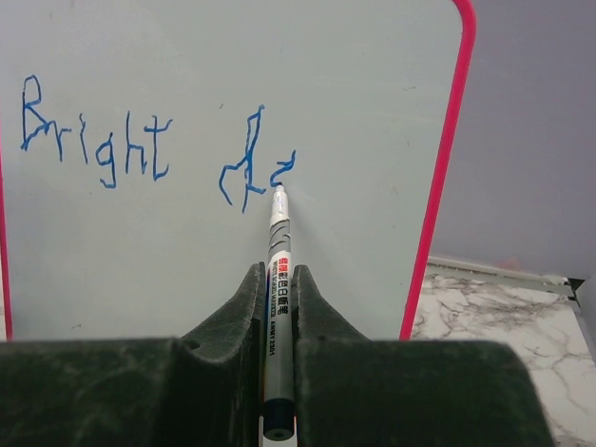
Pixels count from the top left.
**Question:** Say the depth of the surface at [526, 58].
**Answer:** 395 millimetres

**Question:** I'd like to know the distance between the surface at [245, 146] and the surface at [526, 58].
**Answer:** 366 millimetres

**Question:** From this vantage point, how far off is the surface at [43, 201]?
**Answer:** 241 millimetres

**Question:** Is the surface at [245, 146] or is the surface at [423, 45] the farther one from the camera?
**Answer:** the surface at [245, 146]

